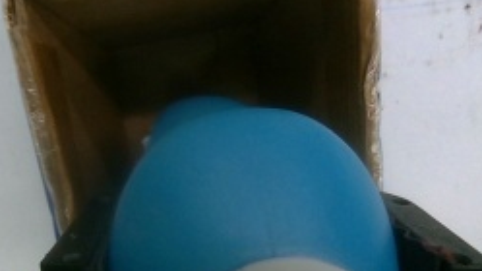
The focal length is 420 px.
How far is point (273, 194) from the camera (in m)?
0.07
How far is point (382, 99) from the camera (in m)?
0.28
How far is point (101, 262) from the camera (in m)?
0.08
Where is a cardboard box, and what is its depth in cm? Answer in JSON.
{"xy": [246, 41], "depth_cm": 27.3}
